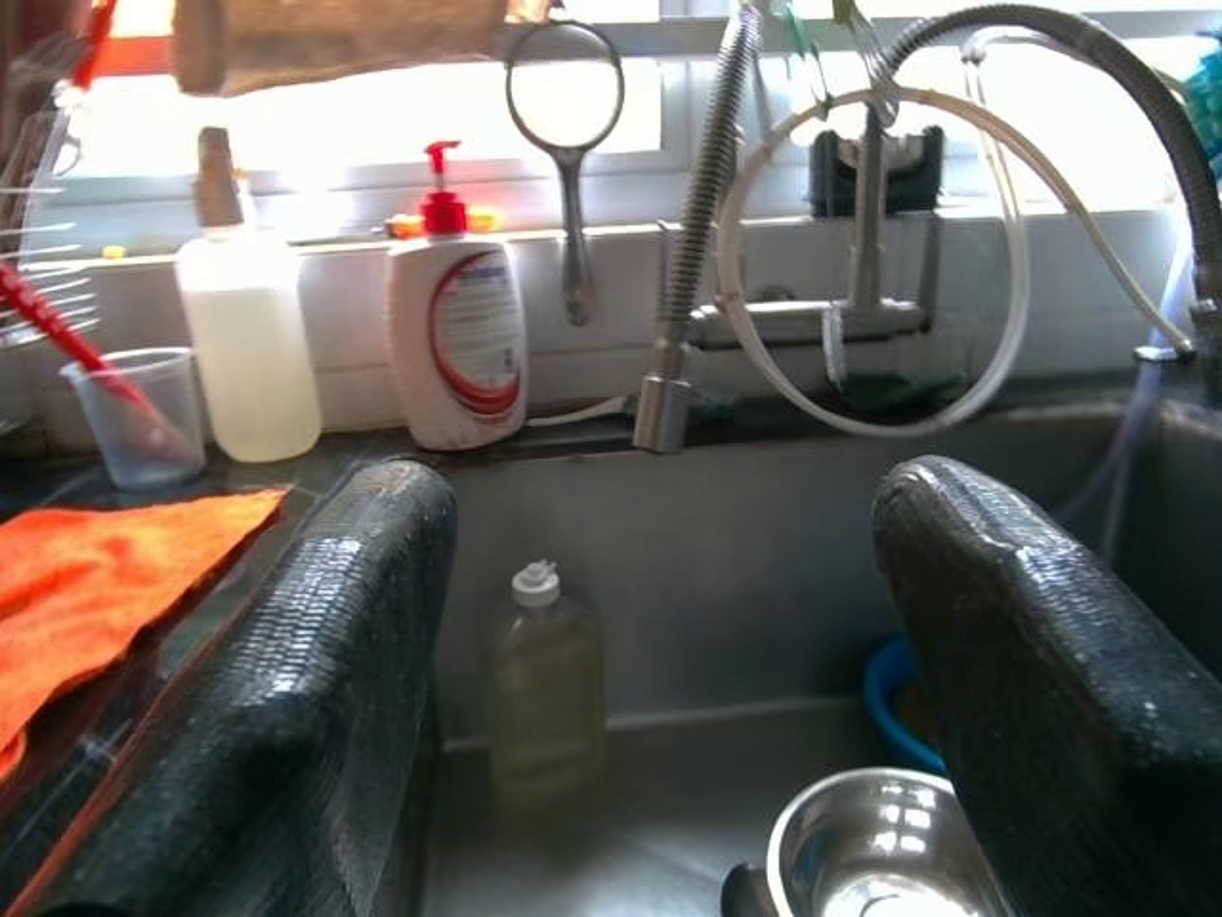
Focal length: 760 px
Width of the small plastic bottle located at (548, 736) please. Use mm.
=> 72 millimeters.
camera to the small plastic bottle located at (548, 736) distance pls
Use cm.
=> 48 centimeters.
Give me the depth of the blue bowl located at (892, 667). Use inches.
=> 22 inches.
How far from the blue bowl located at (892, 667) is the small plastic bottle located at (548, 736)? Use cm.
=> 25 centimeters.
